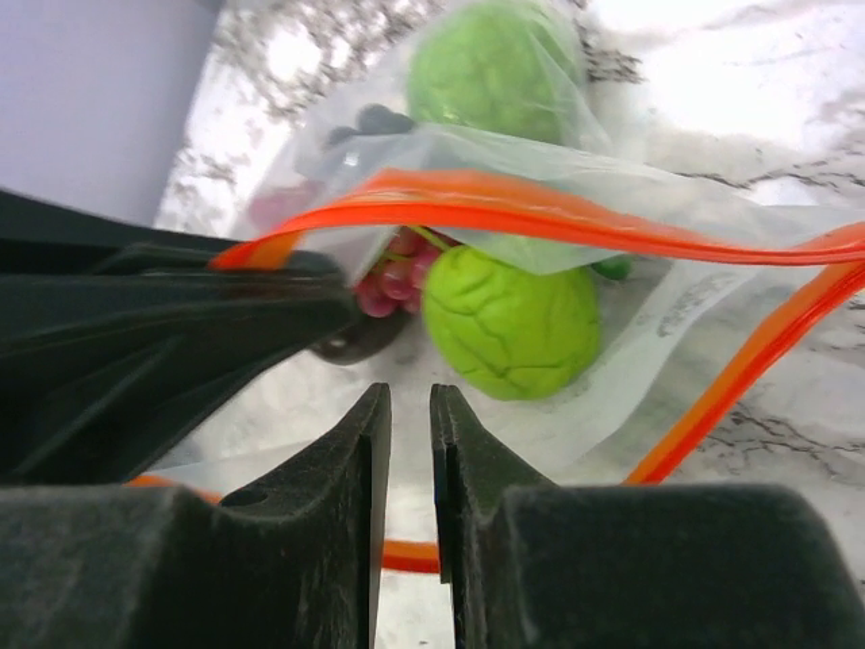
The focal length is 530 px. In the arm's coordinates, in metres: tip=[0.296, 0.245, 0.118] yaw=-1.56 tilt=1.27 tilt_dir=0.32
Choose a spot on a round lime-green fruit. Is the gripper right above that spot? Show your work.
Round lime-green fruit: pixel (515, 330)
Going straight down, the gripper lands at: (410, 392)
Gap right in the image ≈ -0.002 m
Gap up in the image ≈ 0.028 m
Image right, in the arm's axes = (cos(yaw), sin(yaw)) = (cos(-1.56), sin(-1.56)) = (0.011, -1.000)
Image up, in the arm's axes = (-sin(yaw), cos(yaw)) = (1.000, 0.011)
Move = gap right * image right + gap up * image up = -0.002 * (0.011, -1.000) + 0.028 * (1.000, 0.011) = (0.028, 0.002) m
Target = tip + move = (0.296, 0.245) + (0.028, 0.002) = (0.324, 0.247) m
Distance to move = sqrt(0.028^2 + 0.002^2) = 0.028 m
Lined up (within 0.02 m)? 0.028 >= 0.02, so no
